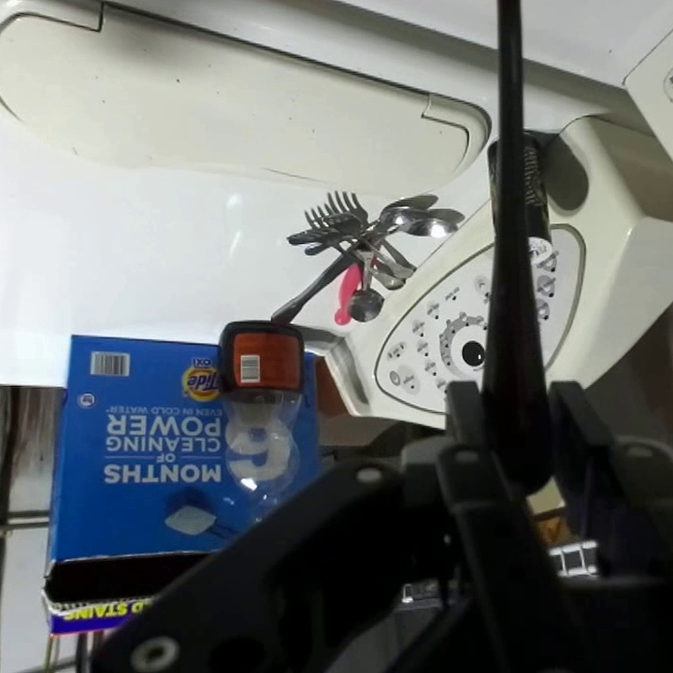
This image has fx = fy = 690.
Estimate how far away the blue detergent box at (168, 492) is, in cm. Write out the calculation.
Actual size ≈ 21.3 cm
Edges: (54, 482), (256, 500)
Size in pixels = √((256 - 54)² + (500 - 482)²) = 203 px
Distance from the camera = focal length · actual size / size in pixels = 690 · 21.3 / 203 = 72.4 cm
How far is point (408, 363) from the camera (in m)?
0.779
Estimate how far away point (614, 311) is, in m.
0.542
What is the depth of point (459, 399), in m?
0.156
